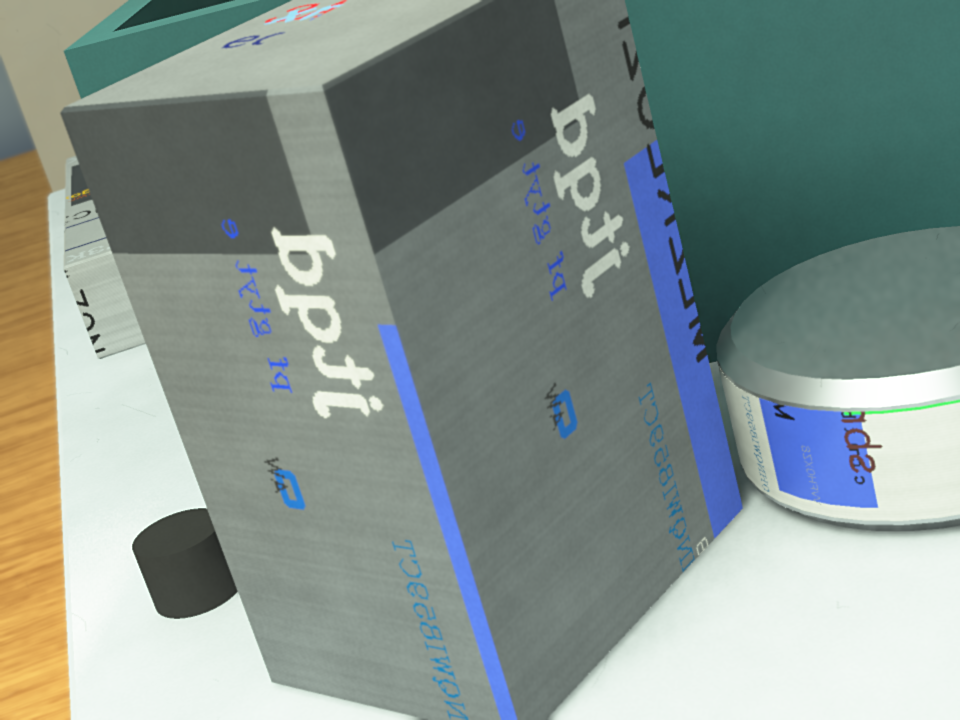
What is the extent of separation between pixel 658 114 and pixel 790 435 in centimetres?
10.7

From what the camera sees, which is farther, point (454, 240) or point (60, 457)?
point (60, 457)

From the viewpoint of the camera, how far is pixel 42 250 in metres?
3.84

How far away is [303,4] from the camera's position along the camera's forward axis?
1.111 ft

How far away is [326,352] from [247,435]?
34mm

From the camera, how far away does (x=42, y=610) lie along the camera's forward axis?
2.17 meters

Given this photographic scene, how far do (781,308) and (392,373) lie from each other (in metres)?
0.12

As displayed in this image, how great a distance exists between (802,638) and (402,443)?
0.09 meters

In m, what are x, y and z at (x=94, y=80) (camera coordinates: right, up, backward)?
(-0.097, 0.071, -0.424)

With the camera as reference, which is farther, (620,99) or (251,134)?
(620,99)

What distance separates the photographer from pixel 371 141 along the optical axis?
271mm

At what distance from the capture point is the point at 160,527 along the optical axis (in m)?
0.40

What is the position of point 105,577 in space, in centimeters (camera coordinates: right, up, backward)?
(-9.4, -5.4, -42.0)

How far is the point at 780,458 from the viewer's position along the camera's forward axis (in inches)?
13.75

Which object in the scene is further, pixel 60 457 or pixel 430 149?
pixel 60 457

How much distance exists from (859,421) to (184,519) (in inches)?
6.37

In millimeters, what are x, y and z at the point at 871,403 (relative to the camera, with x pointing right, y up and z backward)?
(76, -9, -328)

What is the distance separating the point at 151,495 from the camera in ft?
1.51

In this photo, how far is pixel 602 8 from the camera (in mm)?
318

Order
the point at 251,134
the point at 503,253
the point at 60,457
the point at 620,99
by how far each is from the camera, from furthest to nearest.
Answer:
the point at 60,457
the point at 620,99
the point at 503,253
the point at 251,134

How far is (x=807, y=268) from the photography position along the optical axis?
390mm

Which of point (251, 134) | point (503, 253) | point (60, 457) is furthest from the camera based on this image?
point (60, 457)

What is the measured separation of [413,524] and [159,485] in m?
0.18
